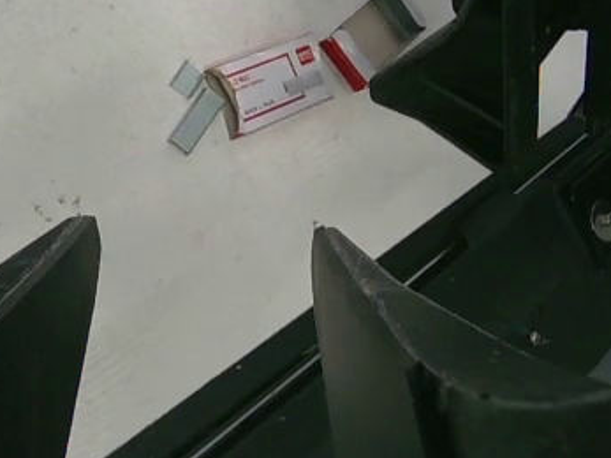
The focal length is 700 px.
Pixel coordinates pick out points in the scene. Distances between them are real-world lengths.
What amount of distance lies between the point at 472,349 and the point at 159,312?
0.279m

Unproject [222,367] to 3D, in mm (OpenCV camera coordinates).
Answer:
(-44, 71, 366)

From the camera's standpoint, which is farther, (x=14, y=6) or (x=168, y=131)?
(x=168, y=131)

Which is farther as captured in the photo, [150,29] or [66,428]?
[150,29]

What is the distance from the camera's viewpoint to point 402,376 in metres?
0.077

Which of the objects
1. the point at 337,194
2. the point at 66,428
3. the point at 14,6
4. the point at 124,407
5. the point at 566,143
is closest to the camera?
the point at 66,428

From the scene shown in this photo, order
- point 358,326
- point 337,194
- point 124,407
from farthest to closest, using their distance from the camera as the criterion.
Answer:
point 337,194
point 124,407
point 358,326

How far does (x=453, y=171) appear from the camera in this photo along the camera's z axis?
45.4 centimetres

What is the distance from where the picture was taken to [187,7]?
0.359 meters

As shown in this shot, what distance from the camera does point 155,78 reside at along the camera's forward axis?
0.349 metres

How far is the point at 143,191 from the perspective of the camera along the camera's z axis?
1.132ft

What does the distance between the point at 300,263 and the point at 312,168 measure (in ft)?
0.178

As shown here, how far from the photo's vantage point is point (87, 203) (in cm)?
32.9

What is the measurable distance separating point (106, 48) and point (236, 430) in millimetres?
208

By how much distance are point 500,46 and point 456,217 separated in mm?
213

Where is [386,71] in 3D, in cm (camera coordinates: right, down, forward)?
(3.5, -6.9, 30.2)

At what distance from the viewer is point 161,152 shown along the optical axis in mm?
350

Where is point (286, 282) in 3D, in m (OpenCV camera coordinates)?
(-0.012, 0.029, 0.388)

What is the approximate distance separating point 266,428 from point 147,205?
0.444ft

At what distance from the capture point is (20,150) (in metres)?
0.313

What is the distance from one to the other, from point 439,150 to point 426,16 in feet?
0.285

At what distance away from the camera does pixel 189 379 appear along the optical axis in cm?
35.6

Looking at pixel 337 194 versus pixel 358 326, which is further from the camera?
pixel 337 194
